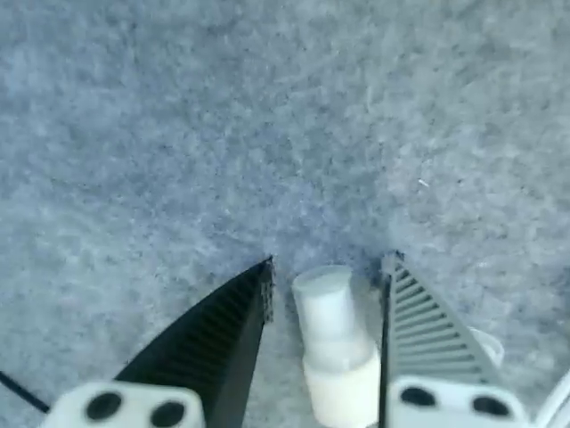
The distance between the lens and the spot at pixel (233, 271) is 12.3 cm.
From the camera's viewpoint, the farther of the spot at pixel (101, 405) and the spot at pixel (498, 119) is the spot at pixel (498, 119).
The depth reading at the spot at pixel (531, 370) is 12.9 cm.
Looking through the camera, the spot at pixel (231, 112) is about 10.9 cm away.
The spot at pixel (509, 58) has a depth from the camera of 10.2 cm.
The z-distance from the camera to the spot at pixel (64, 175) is 11.5 cm.
